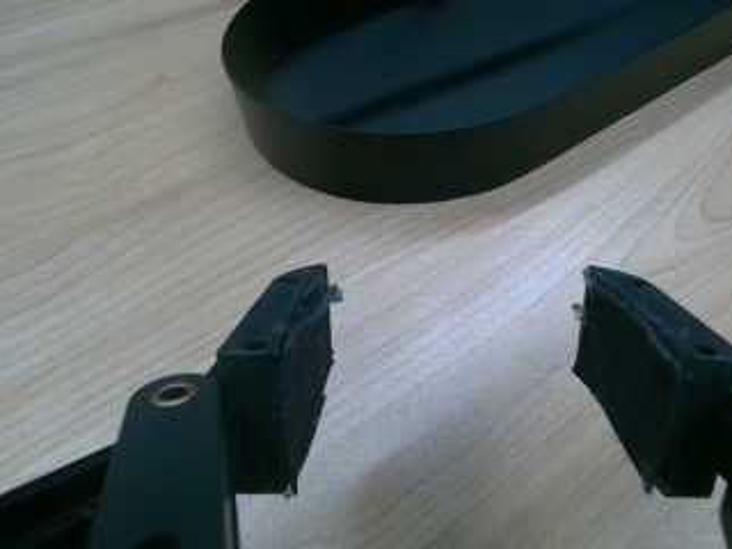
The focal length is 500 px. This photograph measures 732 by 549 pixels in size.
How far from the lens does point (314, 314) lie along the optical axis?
0.086 metres

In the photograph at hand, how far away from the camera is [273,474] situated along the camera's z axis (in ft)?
0.248

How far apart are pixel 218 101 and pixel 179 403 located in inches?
7.81

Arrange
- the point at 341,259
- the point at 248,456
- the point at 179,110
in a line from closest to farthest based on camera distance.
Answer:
1. the point at 248,456
2. the point at 341,259
3. the point at 179,110

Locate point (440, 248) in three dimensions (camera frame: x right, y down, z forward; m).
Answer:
(0.025, -0.009, 0.166)

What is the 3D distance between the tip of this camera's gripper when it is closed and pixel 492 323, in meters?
0.039

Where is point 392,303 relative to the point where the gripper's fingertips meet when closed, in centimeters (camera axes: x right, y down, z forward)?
(-1.1, 0.1, 4.2)

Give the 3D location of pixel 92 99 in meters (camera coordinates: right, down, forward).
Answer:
(-0.129, -0.083, 0.247)

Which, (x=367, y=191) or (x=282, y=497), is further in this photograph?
(x=367, y=191)

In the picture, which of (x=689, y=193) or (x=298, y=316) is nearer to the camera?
(x=298, y=316)

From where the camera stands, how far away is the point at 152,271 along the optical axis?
174 millimetres

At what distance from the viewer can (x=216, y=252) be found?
176 millimetres

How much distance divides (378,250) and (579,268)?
0.217ft

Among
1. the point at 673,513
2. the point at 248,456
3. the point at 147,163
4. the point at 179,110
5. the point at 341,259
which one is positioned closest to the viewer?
the point at 248,456

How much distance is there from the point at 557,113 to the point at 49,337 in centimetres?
18.1

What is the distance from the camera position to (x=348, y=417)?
133mm

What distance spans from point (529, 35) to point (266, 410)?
0.241 m

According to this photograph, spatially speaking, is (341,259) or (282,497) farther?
(341,259)

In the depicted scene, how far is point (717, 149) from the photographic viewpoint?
18.0cm

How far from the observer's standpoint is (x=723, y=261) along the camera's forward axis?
14.8 centimetres

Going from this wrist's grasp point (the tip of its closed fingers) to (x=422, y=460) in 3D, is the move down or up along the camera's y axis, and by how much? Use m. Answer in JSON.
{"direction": "down", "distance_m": 0.039}

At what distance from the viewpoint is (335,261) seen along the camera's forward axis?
6.59 inches

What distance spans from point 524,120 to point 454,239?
1.83 inches

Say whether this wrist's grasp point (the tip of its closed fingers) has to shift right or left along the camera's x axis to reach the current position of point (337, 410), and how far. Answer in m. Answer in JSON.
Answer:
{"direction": "left", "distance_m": 0.027}

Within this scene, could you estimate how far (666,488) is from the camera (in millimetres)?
70

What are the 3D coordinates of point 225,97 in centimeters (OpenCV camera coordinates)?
(-6.5, -8.2, 23.7)

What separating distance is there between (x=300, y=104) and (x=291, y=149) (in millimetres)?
54
